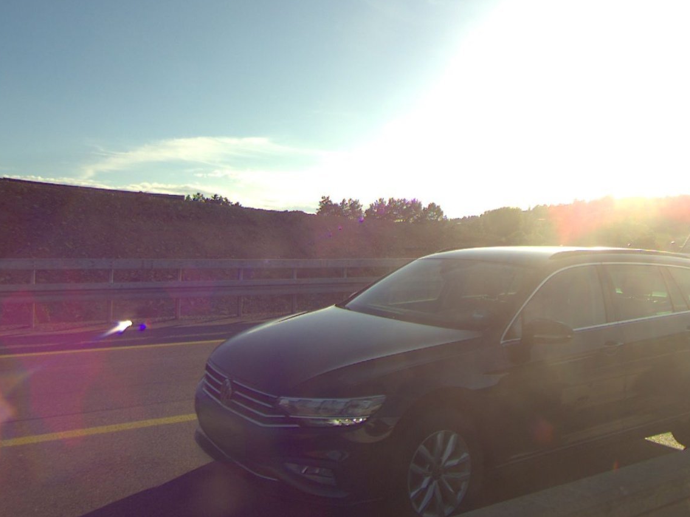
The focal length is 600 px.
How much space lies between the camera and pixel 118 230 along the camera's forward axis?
18.0 m

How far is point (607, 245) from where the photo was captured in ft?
111

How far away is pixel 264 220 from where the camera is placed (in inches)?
861

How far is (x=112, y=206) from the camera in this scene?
1877cm

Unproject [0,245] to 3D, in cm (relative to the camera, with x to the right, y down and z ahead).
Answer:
(-929, -34, 1541)

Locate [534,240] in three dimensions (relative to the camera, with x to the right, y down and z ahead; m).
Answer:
(9.17, -0.86, 30.19)

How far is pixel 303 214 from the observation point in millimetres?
23226

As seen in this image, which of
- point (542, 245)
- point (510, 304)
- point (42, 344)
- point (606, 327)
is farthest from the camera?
point (542, 245)

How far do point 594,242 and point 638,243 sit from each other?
8.66 feet

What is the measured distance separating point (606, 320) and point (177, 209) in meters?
17.7

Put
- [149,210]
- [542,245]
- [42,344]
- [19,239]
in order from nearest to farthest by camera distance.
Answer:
[42,344] → [19,239] → [149,210] → [542,245]

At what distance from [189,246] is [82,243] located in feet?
10.9

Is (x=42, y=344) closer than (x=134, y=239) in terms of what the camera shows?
Yes

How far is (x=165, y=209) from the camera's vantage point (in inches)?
777

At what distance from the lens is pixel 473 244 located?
2653 centimetres

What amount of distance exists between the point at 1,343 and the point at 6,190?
37.1ft

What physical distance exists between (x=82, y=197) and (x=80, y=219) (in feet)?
3.85

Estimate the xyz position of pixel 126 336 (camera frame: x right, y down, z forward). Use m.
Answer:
(-3.34, 1.14, 8.87)

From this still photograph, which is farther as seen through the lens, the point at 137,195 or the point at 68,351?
the point at 137,195

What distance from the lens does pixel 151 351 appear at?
7816 millimetres

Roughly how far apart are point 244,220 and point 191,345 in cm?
1326

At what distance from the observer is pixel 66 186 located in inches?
746

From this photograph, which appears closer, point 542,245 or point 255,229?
point 255,229
